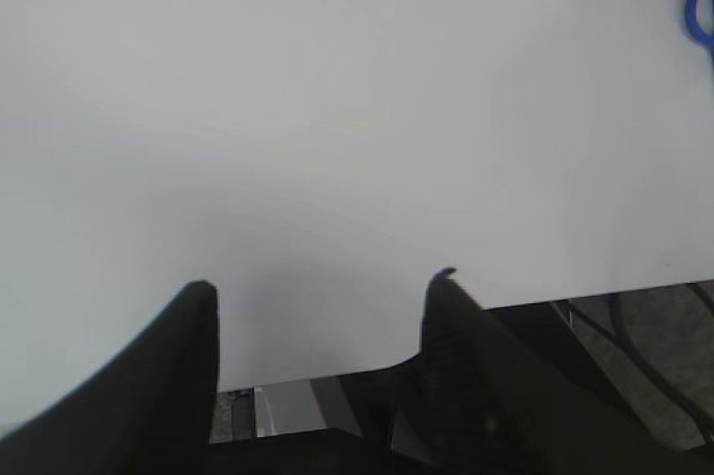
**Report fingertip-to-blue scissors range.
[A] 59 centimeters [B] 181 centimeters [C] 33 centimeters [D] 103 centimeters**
[C]

